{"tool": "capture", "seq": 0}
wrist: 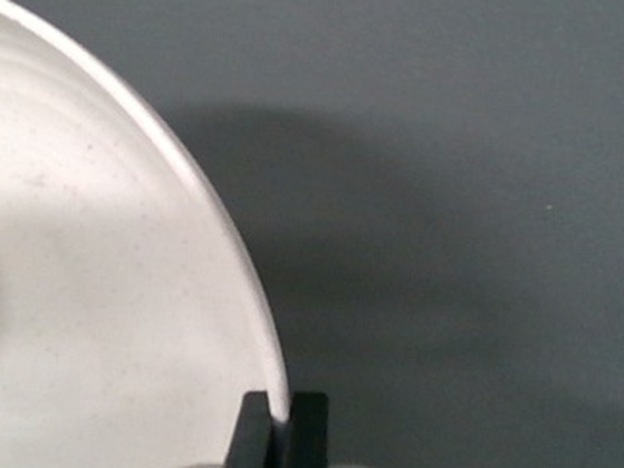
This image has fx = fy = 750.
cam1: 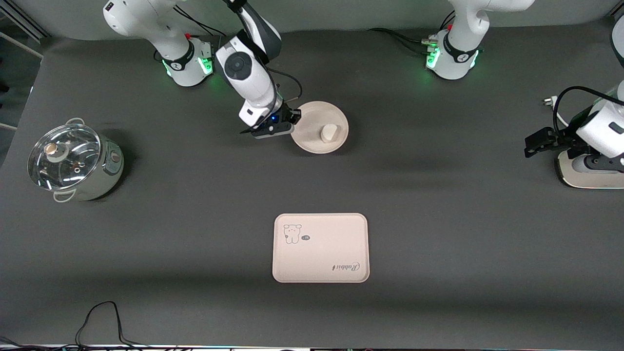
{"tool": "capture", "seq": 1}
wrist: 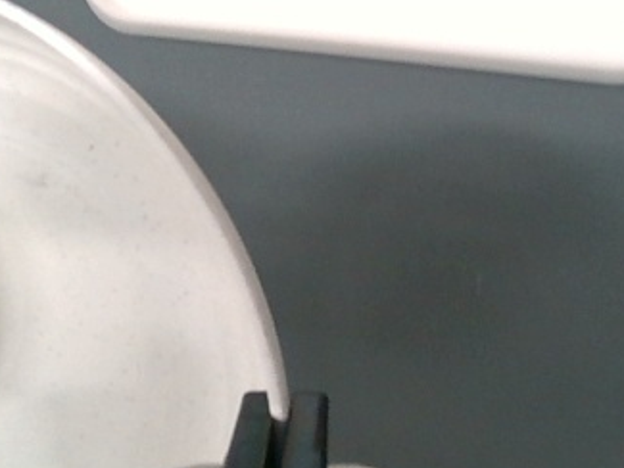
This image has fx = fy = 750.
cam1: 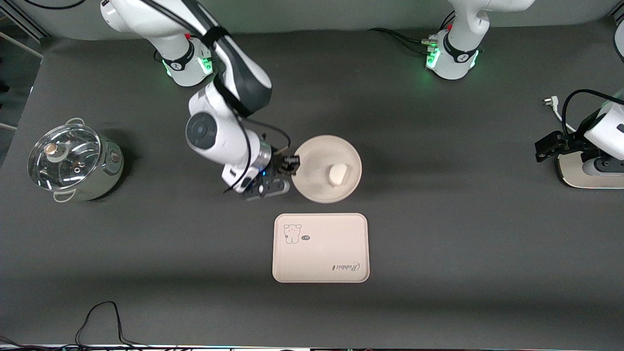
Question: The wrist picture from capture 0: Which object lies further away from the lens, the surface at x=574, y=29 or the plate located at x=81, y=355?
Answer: The surface at x=574, y=29 is deeper.

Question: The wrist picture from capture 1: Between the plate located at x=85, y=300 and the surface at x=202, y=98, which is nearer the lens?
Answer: The plate located at x=85, y=300 is in front.

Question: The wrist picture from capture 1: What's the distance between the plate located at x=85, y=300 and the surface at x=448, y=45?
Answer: Estimated: 213 millimeters.

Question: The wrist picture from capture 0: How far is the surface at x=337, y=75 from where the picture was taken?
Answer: The camera is 253 millimeters from the surface at x=337, y=75.

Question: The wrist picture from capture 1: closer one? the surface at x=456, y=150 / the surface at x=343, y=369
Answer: The surface at x=456, y=150 is the nearer one.

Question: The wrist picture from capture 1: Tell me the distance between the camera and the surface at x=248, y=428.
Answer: 147 millimeters.

